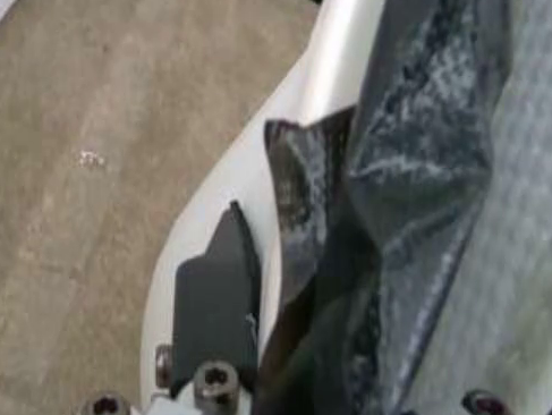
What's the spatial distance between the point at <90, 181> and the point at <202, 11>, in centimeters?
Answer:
roughly 36.1 cm
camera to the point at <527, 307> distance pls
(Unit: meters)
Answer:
roughly 0.115 m
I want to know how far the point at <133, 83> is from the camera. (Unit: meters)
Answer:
roughly 0.748 m
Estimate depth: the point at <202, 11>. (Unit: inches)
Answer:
roughly 35.6 in
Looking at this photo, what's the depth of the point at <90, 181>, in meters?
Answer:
roughly 0.633 m
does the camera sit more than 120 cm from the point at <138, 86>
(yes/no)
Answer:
no
